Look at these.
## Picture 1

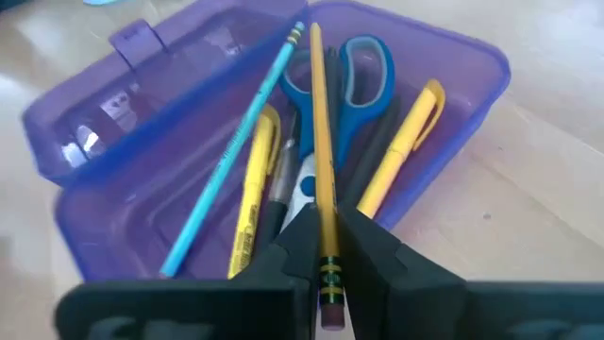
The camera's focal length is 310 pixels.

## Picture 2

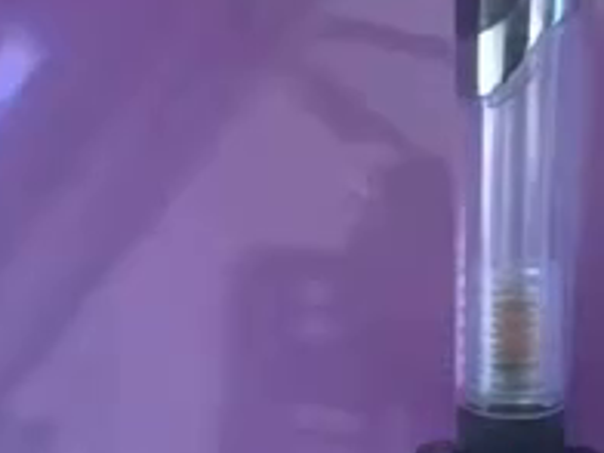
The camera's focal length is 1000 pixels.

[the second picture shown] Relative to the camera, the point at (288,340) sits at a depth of 112 millimetres.
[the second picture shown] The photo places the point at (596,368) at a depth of 105 millimetres.
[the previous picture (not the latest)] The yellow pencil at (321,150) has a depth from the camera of 119 millimetres.
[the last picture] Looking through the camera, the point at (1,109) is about 117 millimetres away.
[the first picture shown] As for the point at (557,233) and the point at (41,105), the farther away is the point at (41,105).
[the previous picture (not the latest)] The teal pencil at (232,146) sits 176 millimetres from the camera.
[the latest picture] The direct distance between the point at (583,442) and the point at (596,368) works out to 8 millimetres.
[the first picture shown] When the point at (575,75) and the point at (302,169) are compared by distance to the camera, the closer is the point at (302,169).
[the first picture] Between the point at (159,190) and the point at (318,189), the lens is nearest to the point at (318,189).
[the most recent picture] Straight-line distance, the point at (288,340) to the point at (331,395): 8 millimetres.
